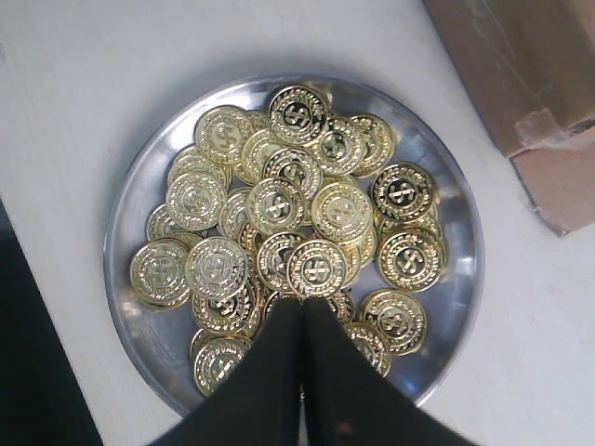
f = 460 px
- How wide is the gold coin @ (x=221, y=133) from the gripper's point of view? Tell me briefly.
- Around 0.028 m across.
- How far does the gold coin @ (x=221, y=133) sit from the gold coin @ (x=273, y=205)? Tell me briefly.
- 0.051 m
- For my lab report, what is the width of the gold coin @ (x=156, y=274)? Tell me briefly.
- Best guess: 0.029 m.
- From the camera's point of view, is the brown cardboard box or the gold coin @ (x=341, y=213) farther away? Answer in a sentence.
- I'd go with the gold coin.
